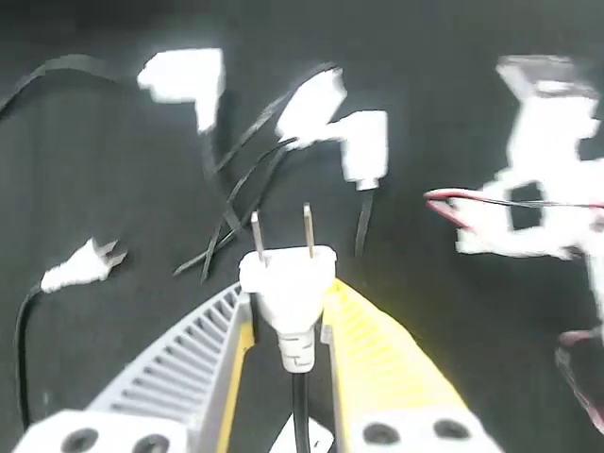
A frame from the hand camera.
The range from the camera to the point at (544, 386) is 32 cm.
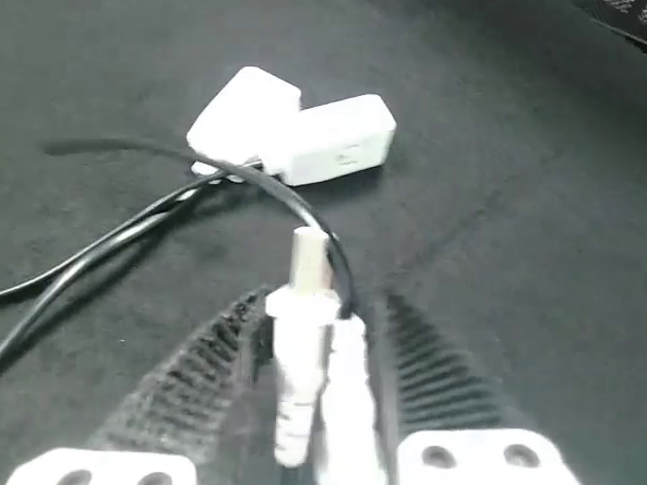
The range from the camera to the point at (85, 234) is 22 cm.
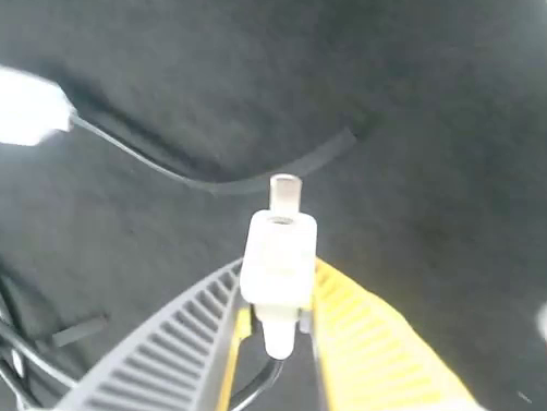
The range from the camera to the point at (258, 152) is 21 cm.
